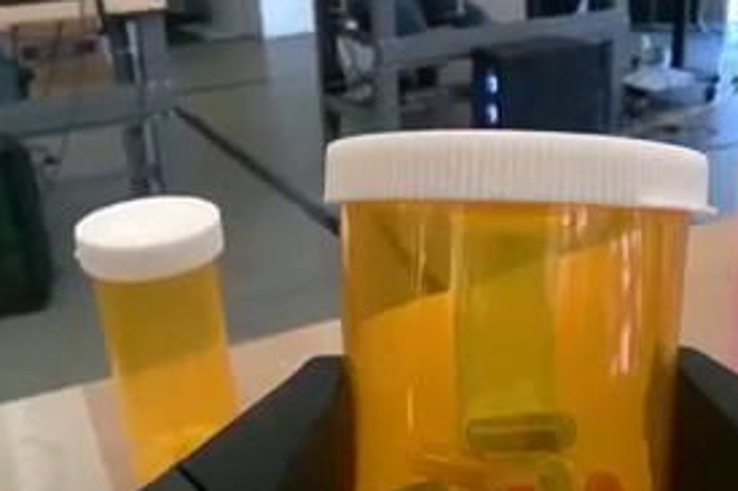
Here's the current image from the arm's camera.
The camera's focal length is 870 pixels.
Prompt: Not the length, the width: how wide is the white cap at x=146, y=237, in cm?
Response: ~2.6cm

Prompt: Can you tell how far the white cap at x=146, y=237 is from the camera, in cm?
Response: ~16.1cm

